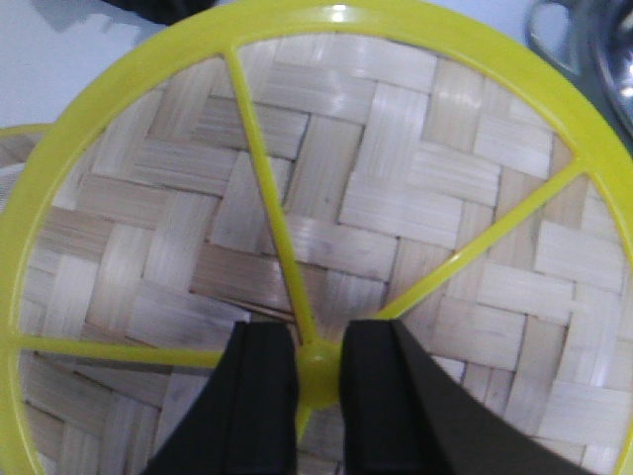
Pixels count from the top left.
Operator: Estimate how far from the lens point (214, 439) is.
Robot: 8 centimetres
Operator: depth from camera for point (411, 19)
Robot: 16 centimetres
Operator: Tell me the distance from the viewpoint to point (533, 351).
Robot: 14 centimetres
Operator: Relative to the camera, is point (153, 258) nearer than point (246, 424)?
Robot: no
